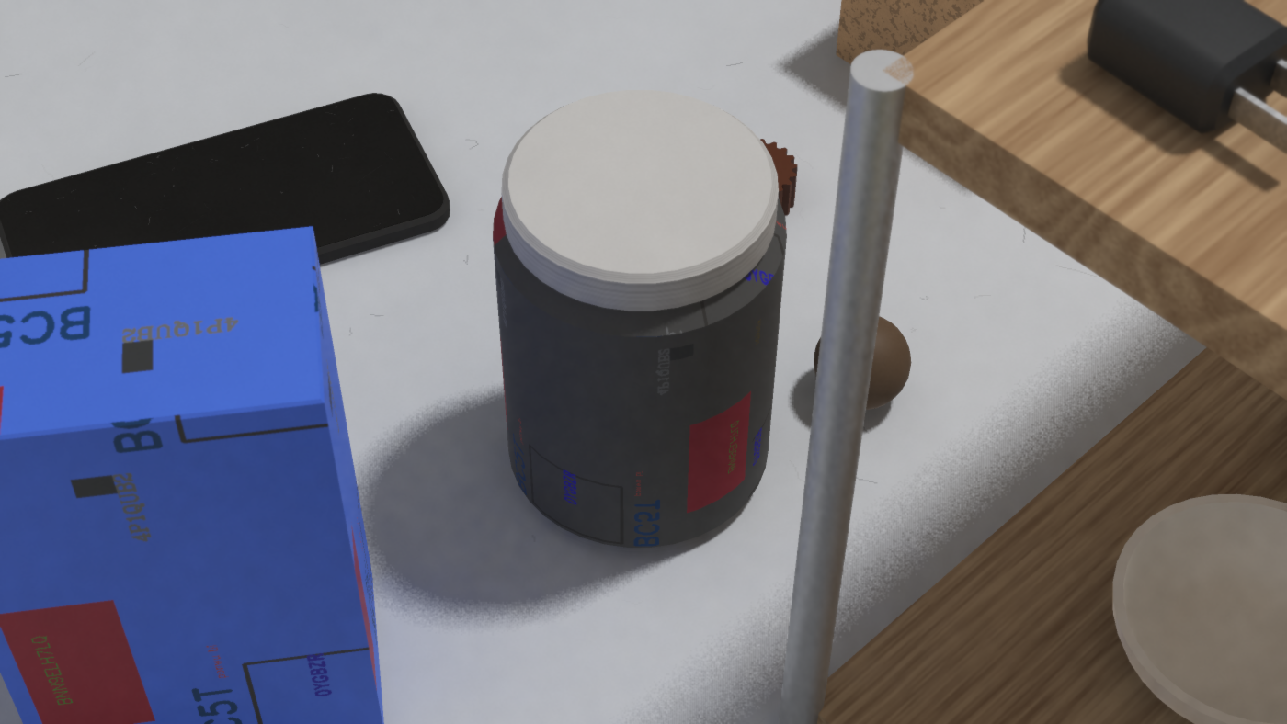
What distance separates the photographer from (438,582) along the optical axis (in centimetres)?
62.6

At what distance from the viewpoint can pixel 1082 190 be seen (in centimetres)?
37.6

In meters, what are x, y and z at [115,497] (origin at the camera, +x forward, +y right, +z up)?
(0.485, -0.129, -0.033)

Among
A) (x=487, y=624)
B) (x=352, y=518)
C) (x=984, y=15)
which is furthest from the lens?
(x=487, y=624)

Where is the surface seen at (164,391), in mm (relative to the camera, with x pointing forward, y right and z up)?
(472, -114, -7)

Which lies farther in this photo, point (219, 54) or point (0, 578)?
point (219, 54)

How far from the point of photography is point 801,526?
1.687ft

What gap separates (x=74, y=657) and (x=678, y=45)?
373mm

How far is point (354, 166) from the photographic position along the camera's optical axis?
737 millimetres

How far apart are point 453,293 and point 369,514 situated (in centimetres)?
10.0

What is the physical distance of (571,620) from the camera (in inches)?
24.29

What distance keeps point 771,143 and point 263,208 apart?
188 mm

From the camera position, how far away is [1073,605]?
60.3cm

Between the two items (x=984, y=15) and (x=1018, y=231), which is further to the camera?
(x=1018, y=231)

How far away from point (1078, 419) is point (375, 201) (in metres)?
0.262

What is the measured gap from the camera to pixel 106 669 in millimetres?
540

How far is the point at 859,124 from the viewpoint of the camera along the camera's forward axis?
1.322 ft
